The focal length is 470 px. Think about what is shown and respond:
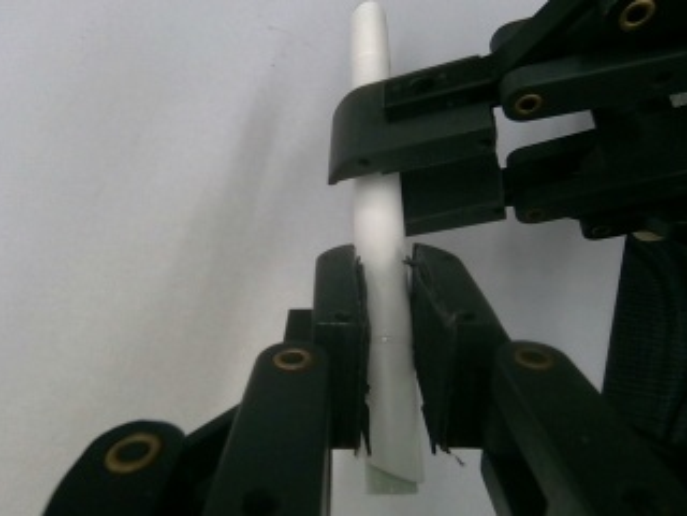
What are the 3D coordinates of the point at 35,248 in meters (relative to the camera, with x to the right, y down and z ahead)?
(-0.128, -0.004, 0.190)

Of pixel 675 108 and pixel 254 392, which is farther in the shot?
pixel 675 108

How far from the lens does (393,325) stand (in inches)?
3.53

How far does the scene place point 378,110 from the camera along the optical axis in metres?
0.094

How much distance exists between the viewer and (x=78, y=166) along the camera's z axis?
201mm

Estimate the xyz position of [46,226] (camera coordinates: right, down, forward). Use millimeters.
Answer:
(-126, -13, 193)

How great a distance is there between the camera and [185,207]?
0.653 ft

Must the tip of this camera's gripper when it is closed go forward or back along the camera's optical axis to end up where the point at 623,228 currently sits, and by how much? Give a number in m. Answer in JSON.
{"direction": "forward", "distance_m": 0.018}

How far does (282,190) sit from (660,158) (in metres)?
0.137

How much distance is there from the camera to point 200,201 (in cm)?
20.0

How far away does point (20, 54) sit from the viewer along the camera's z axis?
214mm

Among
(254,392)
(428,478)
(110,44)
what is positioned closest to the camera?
(254,392)

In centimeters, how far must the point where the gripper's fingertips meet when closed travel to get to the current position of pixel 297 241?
9.0

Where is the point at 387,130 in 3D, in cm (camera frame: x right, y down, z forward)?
(0.8, -2.5, 9.1)

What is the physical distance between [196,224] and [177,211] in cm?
1.0

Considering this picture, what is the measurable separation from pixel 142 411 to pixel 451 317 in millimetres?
147

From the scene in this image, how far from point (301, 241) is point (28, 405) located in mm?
122

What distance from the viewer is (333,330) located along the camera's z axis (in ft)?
0.248

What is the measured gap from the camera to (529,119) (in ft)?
0.339

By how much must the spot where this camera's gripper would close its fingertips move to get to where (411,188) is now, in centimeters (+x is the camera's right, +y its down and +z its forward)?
(1.2, -2.8, 2.0)

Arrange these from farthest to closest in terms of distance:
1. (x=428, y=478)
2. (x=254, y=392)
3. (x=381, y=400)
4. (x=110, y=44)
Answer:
1. (x=110, y=44)
2. (x=428, y=478)
3. (x=381, y=400)
4. (x=254, y=392)

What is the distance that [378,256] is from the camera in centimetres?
9.5

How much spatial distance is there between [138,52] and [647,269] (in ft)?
1.011

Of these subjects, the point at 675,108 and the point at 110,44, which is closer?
the point at 675,108

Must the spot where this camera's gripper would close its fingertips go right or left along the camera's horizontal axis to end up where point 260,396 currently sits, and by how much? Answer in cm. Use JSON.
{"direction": "left", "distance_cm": 1.9}

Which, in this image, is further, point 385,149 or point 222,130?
point 222,130

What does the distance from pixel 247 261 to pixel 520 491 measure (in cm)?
14.8
